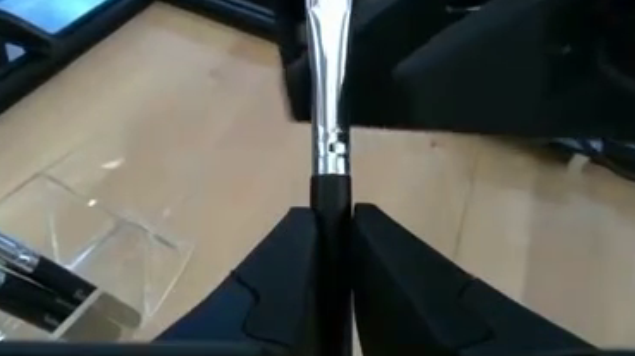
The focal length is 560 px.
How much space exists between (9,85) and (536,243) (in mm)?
395

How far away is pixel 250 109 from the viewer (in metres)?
0.446

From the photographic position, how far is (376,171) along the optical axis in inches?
16.74

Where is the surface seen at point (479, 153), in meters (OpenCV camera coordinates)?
(0.129, -0.020, 0.464)

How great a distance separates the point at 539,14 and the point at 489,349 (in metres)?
0.080

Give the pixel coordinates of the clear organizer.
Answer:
(81, 250)

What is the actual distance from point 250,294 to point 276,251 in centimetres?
1.4

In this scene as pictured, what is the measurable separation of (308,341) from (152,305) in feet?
0.835

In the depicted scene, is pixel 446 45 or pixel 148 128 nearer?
pixel 446 45

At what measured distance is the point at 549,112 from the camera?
0.403 ft

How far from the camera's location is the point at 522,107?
0.118 metres

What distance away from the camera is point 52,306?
0.249 meters

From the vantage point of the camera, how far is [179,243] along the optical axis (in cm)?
34.3

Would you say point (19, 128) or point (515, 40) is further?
point (19, 128)

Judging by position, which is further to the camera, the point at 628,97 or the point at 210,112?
the point at 210,112

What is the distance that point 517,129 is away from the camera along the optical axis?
11.8 cm

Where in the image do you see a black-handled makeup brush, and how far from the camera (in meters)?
(324, 79), 0.113 meters

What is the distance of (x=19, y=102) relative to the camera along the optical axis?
0.395 metres

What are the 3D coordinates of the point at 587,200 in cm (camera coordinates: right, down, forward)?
(20.7, 1.6, 45.2)
